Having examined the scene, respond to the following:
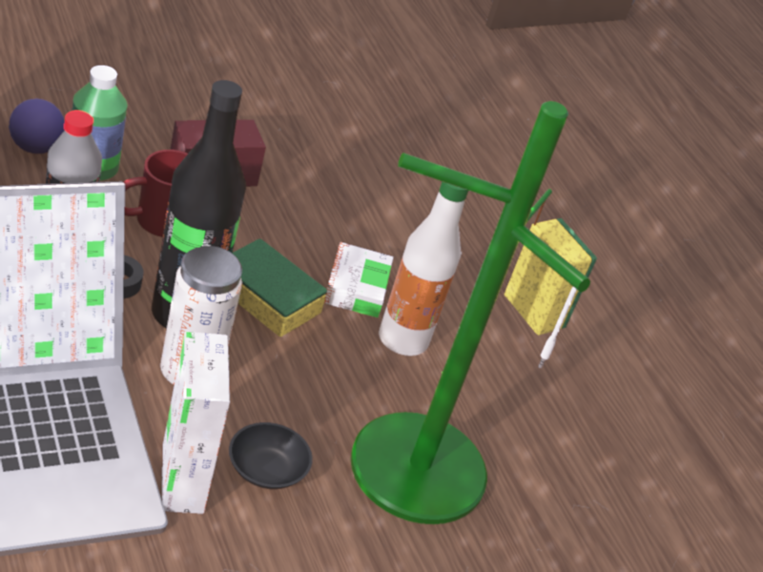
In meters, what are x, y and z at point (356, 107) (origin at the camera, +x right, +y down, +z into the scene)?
(-0.035, -0.251, 1.907)

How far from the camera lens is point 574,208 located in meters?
1.847

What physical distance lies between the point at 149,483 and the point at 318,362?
0.271 metres

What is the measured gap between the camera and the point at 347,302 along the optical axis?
1579 millimetres

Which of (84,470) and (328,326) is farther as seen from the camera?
(328,326)

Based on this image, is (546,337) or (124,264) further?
(546,337)

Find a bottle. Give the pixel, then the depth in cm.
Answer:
(202, 195), 137.1 cm

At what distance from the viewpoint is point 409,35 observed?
2.089 meters

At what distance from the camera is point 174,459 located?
1.258 meters

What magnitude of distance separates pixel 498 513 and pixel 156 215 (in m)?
0.529

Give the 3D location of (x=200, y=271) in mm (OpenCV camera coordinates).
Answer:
(-179, -15, 1344)

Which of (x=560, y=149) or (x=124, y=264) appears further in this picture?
(x=560, y=149)

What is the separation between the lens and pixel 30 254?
1.342m

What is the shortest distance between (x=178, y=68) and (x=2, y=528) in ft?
2.720

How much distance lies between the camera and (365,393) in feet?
4.890

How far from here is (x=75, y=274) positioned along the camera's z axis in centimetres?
136.7

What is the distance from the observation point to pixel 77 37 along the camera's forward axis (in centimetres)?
187.5

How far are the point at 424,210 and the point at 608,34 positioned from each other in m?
0.654
